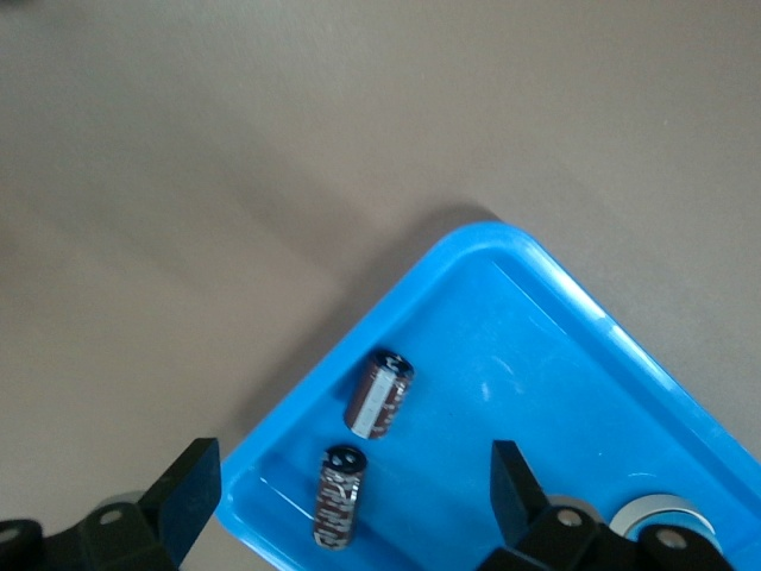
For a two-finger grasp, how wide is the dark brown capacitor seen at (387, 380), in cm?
2.6 cm
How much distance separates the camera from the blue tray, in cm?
28.5 cm
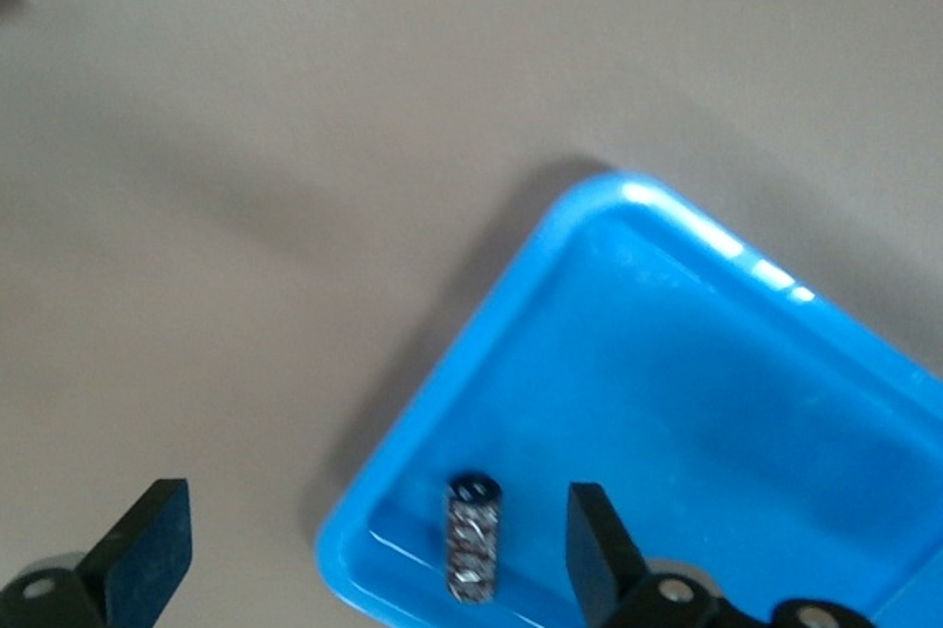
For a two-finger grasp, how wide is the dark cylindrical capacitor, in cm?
2.5 cm
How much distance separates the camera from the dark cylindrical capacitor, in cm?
32.8 cm
